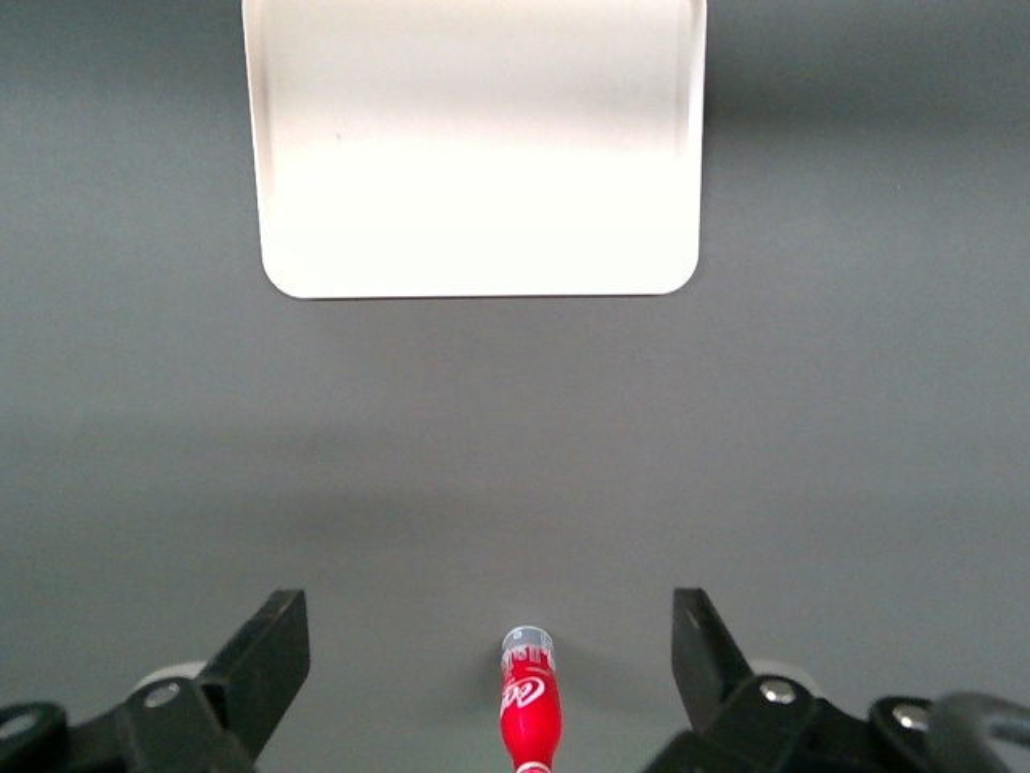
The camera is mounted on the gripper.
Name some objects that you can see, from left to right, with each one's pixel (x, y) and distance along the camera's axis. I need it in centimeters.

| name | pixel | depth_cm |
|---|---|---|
| white tray | [403, 147] | 52.4 |
| red soda bottle | [530, 702] | 51.4 |

